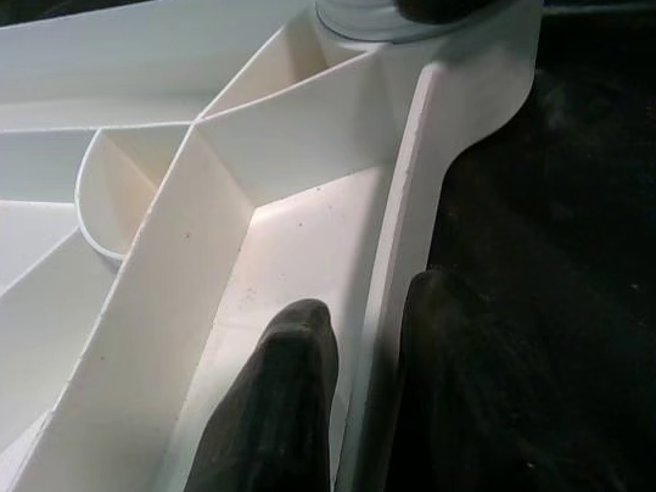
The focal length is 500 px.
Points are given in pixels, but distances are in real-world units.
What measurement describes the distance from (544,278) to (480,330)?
0.048 m

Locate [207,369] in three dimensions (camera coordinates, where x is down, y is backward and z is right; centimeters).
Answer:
(3.4, -13.2, -3.3)

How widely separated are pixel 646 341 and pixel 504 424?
5.5 cm

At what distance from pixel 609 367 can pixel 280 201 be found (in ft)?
0.341

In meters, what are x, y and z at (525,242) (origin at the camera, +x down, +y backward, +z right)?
(-0.001, -0.118, 0.047)

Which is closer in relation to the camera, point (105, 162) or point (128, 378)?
point (128, 378)

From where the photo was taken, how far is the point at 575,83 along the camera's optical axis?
0.140 m

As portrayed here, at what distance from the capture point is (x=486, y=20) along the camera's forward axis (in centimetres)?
11.8

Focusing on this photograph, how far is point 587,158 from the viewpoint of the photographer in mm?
126

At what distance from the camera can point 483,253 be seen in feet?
0.391

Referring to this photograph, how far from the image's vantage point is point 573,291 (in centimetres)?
10.7

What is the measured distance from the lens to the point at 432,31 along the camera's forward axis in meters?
0.120

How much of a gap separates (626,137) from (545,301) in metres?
0.053

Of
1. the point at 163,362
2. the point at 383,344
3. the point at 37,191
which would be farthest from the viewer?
the point at 37,191

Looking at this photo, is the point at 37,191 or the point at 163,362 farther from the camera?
the point at 37,191

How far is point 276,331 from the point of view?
0.080 m

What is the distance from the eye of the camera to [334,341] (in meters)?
0.087

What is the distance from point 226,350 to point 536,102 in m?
0.111

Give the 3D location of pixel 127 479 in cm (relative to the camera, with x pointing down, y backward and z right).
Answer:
(5.2, -10.6, -4.5)

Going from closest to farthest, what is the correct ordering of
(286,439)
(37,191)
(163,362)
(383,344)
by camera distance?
(286,439) → (383,344) → (163,362) → (37,191)

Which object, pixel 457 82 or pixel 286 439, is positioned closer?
pixel 286 439

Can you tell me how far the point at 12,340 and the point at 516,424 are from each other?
0.440ft

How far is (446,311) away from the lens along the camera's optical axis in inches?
3.05
